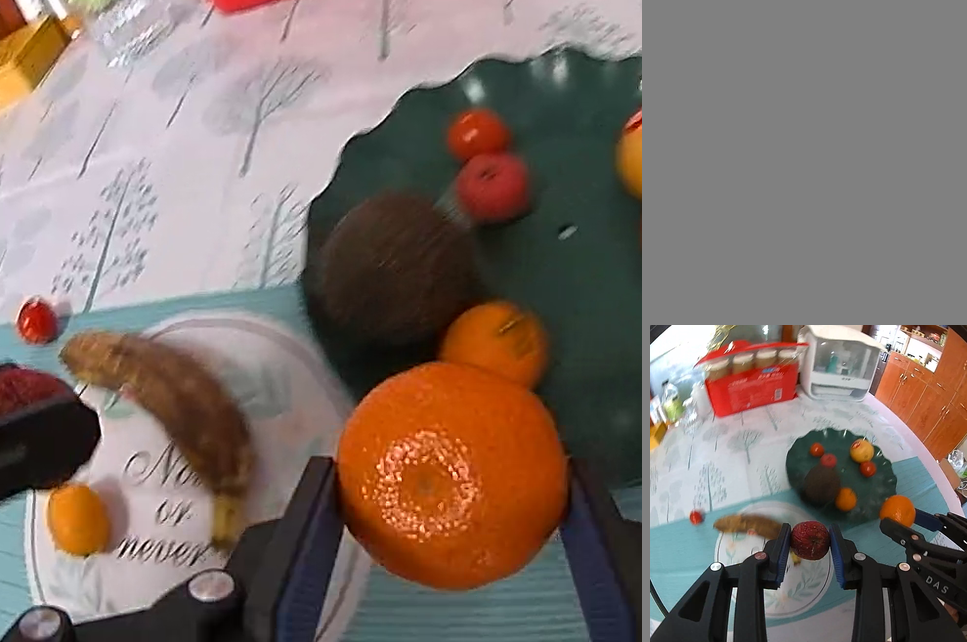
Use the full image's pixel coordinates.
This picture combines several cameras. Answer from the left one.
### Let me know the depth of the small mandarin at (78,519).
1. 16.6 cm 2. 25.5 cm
2

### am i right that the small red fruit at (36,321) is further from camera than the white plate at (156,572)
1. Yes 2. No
1

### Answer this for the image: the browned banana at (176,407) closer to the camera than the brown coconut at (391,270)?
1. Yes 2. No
2

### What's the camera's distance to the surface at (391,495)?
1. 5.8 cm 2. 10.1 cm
2

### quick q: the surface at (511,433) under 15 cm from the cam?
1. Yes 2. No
1

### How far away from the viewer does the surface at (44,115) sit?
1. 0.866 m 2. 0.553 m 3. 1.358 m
2

